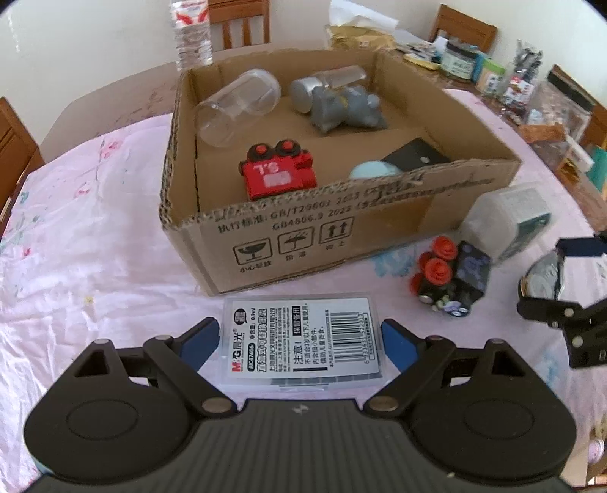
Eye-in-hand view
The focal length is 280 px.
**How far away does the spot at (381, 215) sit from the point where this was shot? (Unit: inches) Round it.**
6

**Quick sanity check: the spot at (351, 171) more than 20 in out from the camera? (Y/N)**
N

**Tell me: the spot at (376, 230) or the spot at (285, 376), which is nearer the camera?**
spot at (285, 376)

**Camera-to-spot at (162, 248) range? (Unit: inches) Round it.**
8

